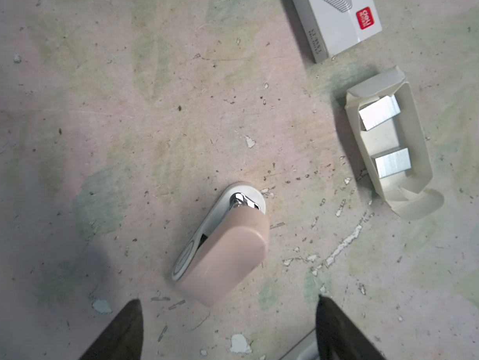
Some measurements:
Which side of centre, right or left, is the only one the small white cardboard tray at 415,129 is present in?
=> right
To bring the stapler at 224,251 toward the staples at 379,114, should the gripper drag it rightward in the image?
=> yes
Reading the photo as a north-up map, which of the stapler at 224,251 or the staples at 379,114 would you reach first when walking in from its southern edge?
=> the stapler
After a pan to centre the staples at 379,114 that goes twice as far as needed, on which side of centre does the staples at 379,114 end up, left or right?
=> left
